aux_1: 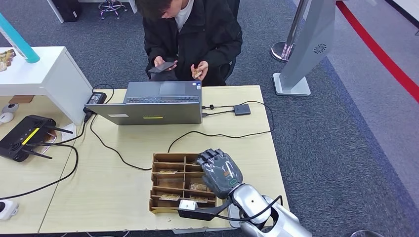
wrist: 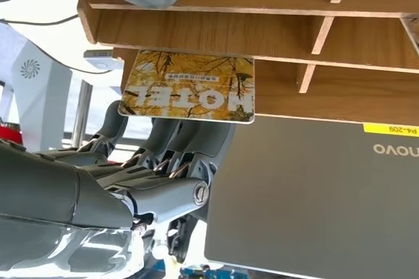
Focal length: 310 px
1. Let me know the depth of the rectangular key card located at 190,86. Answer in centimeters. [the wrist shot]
13.9
